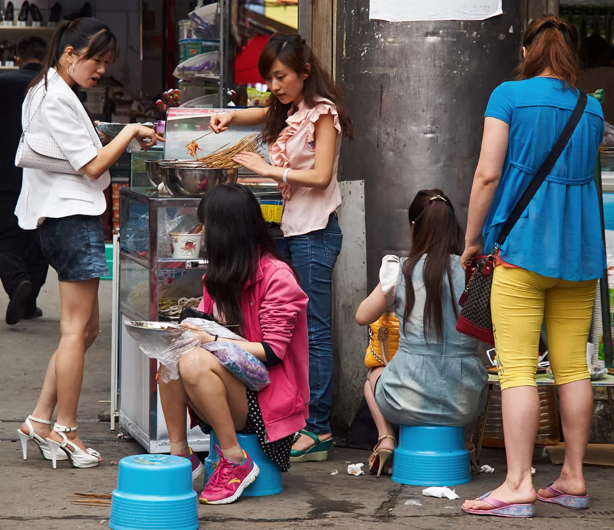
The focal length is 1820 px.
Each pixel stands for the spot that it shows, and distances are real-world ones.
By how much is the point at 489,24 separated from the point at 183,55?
3.83 metres

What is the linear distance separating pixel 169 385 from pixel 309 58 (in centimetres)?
196

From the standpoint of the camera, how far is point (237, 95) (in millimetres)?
12453

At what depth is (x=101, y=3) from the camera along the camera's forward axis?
19047 millimetres

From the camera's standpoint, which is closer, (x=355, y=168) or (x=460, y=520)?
(x=460, y=520)

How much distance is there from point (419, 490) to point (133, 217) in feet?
7.28

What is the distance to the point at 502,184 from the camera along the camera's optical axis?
21.4 ft

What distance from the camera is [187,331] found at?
6.44m

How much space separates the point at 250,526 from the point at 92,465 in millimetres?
1623

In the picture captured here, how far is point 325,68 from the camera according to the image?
30.3 feet

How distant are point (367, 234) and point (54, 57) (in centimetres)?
199

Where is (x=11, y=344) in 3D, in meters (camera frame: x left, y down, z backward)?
(2.07, 0.56, -12.77)

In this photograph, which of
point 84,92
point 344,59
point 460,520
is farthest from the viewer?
point 84,92

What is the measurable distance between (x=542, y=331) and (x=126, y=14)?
1078 centimetres

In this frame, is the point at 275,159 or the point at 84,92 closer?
the point at 275,159

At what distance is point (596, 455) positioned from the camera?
828cm

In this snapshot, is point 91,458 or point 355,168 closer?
point 91,458

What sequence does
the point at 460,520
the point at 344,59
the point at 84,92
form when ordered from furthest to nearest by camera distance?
the point at 84,92, the point at 344,59, the point at 460,520

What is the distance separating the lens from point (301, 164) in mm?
7969

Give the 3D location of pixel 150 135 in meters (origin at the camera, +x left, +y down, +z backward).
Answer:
(0.68, -0.56, -7.90)

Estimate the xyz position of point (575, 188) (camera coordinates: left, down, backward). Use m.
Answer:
(-0.94, -0.27, -6.41)

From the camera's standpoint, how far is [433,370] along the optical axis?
23.9ft

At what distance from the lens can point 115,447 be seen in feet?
27.3
